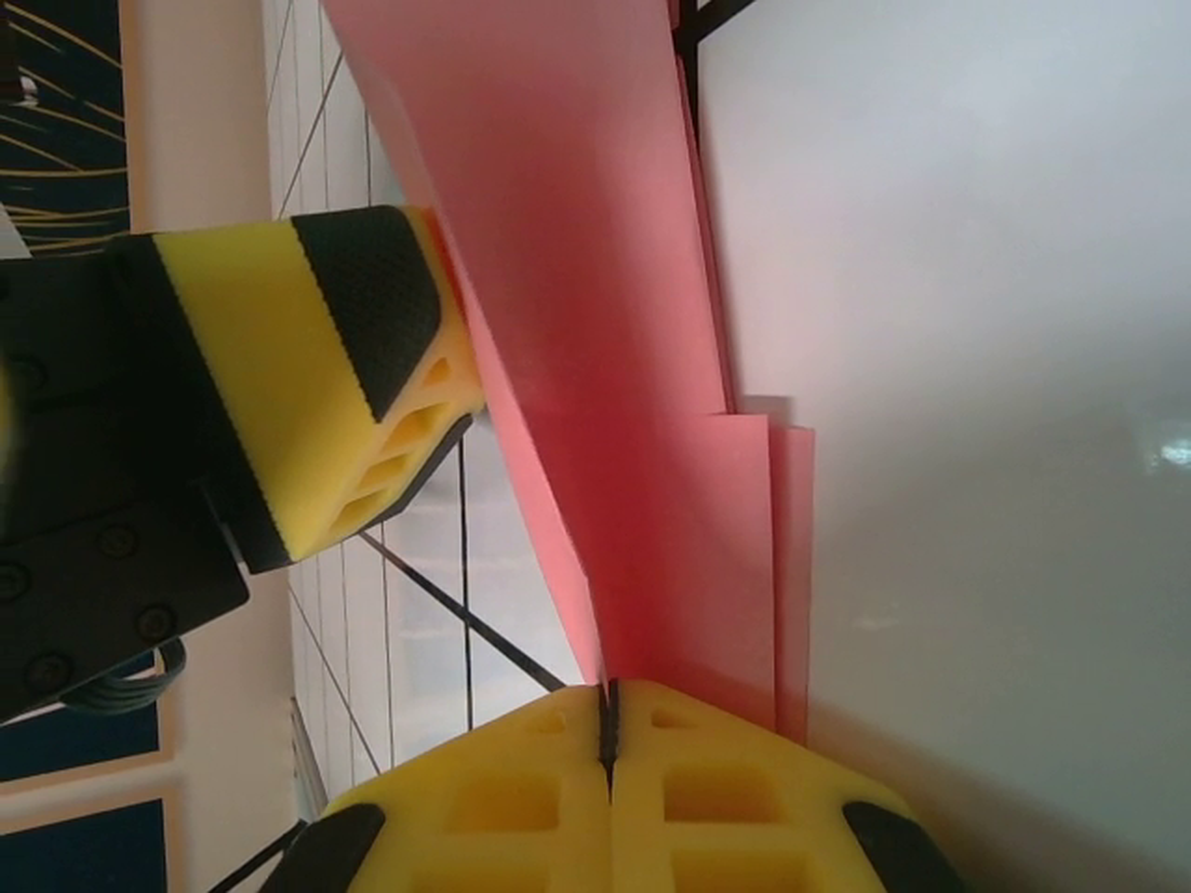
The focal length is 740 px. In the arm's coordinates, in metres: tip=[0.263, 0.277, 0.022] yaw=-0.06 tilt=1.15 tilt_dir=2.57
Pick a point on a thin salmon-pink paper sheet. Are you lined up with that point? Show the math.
Thin salmon-pink paper sheet: at (531, 116)
Where the gripper would land if lowered vertically: (697, 707)
Error right in the image ~ -0.006 m
Error up in the image ~ 0.078 m
Image right, in the arm's axes = (cos(yaw), sin(yaw)) = (cos(-0.06), sin(-0.06)) = (0.998, -0.060)
Image up, in the arm's axes = (-sin(yaw), cos(yaw)) = (0.060, 0.998)
Move = error right * image right + error up * image up = -0.006 * (0.998, -0.060) + 0.078 * (0.060, 0.998) = (-0.001, 0.078) m
New position = tip + move = (0.263, 0.277) + (-0.001, 0.078) = (0.262, 0.355) m
Length of the move = sqrt((-0.001)**2 + 0.078**2) = 0.078 m
Lined up (within 0.02 m)? 0.078 >= 0.02, so no
